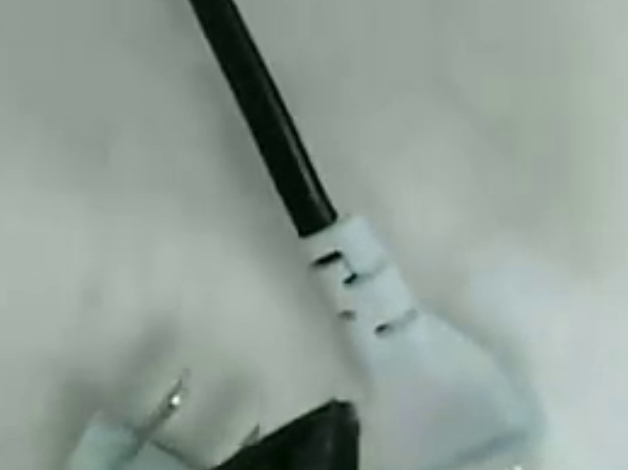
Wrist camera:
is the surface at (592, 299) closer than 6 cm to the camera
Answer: No
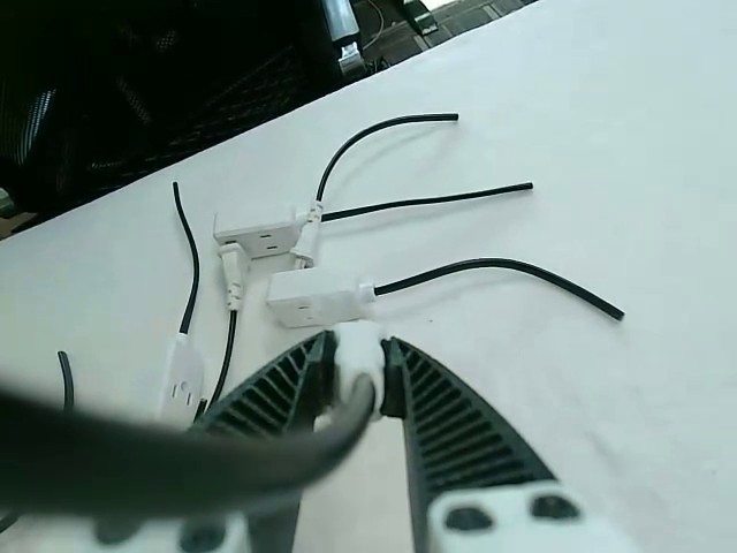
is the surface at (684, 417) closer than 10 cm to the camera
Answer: No
